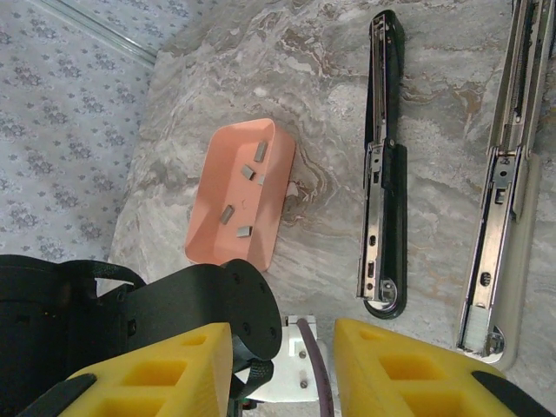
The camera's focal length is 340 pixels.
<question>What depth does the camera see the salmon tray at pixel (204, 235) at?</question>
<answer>The salmon tray at pixel (204, 235) sits 463 mm from the camera.</answer>
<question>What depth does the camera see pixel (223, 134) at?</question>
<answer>Pixel (223, 134) sits 461 mm from the camera.</answer>
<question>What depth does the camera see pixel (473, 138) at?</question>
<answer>Pixel (473, 138) sits 268 mm from the camera.</answer>
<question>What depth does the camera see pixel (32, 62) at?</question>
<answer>Pixel (32, 62) sits 712 mm from the camera.</answer>
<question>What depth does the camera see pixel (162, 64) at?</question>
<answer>Pixel (162, 64) sits 807 mm from the camera.</answer>
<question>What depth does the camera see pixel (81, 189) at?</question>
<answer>Pixel (81, 189) sits 769 mm from the camera.</answer>
